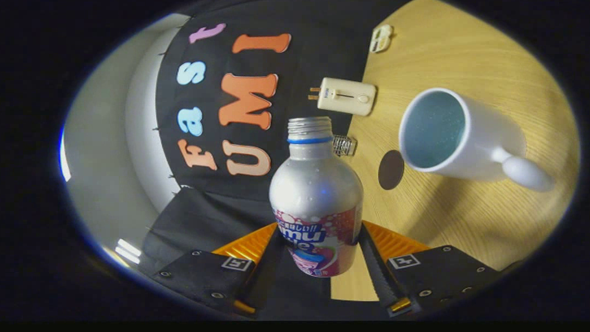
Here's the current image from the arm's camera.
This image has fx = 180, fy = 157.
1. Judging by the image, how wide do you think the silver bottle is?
60 mm
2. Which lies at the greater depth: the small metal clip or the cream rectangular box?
the small metal clip
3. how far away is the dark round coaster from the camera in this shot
353 mm
